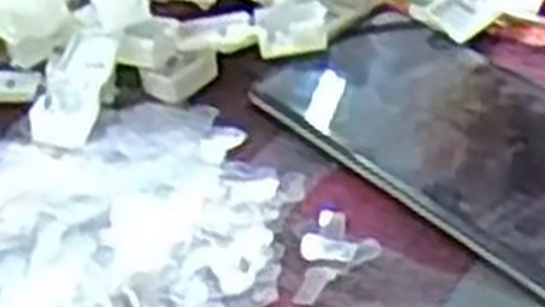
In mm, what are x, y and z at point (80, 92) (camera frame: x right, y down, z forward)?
(-68, -22, 479)

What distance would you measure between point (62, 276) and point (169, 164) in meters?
0.06

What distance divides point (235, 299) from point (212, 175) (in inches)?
2.34

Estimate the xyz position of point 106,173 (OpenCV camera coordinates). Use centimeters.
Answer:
(-5.4, 0.6, 44.2)

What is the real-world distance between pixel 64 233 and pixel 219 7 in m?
0.14

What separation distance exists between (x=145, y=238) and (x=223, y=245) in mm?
24

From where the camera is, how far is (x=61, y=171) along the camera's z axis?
0.44m

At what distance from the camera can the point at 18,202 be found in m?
0.43

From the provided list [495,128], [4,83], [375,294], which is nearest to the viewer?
[375,294]

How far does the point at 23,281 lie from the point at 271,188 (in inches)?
3.43

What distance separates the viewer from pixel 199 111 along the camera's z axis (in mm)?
486

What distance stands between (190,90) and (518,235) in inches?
5.70

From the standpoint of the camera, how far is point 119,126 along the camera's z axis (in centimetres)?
47.3

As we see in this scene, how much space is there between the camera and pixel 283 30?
0.50 m

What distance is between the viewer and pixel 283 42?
497mm

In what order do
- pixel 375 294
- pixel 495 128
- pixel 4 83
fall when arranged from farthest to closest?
pixel 4 83 > pixel 495 128 > pixel 375 294

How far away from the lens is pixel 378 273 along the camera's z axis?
40.8cm

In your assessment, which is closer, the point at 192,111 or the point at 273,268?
the point at 273,268

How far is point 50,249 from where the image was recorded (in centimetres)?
41.4

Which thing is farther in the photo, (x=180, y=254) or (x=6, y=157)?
(x=6, y=157)

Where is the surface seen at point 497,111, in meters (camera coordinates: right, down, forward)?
(0.077, -0.014, 0.456)

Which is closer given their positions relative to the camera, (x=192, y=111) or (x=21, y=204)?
(x=21, y=204)

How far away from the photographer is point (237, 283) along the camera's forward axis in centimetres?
40.8
